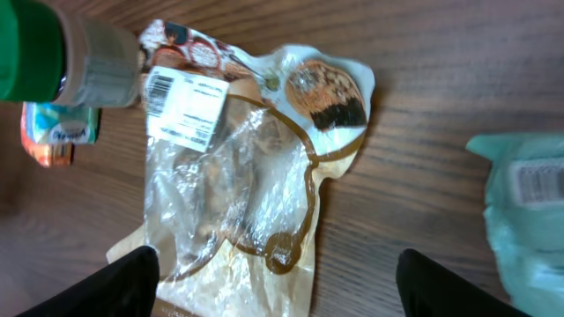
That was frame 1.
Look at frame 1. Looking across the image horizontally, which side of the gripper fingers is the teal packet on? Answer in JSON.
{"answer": "left"}
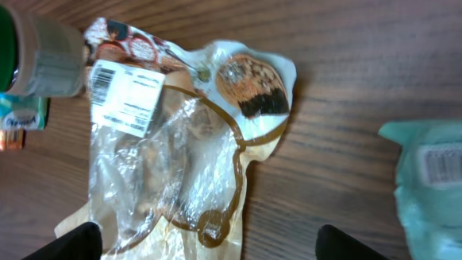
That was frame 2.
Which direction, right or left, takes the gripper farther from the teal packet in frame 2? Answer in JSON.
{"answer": "right"}
